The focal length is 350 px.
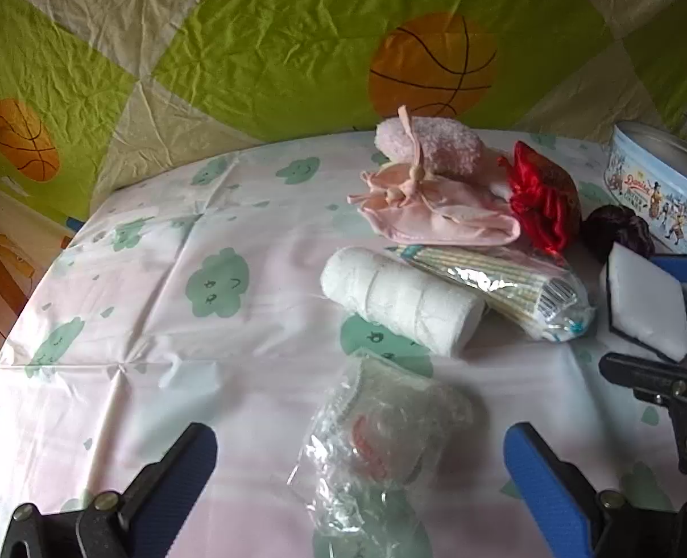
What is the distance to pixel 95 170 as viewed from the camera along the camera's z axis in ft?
1.26

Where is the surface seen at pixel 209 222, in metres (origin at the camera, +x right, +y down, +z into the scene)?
(-0.116, -0.051, 0.285)

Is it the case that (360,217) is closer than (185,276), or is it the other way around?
(185,276)

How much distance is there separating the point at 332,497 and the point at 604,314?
18.1cm

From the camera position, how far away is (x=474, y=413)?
5.27 inches

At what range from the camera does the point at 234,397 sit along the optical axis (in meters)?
0.15

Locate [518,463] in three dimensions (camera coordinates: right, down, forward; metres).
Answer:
(0.055, 0.056, 0.087)

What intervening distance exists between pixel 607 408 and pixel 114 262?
0.37 meters

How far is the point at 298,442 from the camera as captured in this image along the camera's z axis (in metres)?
0.13

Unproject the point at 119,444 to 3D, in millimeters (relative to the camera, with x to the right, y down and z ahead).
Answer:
(-118, 80, 137)

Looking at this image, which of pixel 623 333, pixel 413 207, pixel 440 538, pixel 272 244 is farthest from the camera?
pixel 272 244

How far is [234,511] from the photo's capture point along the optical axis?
0.11 meters

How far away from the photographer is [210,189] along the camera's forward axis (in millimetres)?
345

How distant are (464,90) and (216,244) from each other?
0.32m

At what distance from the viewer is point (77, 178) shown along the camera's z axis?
0.39 meters

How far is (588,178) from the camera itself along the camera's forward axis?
0.30m

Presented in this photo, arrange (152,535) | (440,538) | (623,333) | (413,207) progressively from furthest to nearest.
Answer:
(413,207)
(623,333)
(440,538)
(152,535)

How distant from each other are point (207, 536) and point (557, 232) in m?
0.21

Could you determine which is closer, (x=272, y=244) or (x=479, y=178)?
(x=479, y=178)

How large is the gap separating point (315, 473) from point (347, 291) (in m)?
0.09

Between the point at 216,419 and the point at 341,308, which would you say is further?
the point at 341,308

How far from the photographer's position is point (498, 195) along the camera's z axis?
0.22 metres

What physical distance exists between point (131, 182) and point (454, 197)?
0.44 m
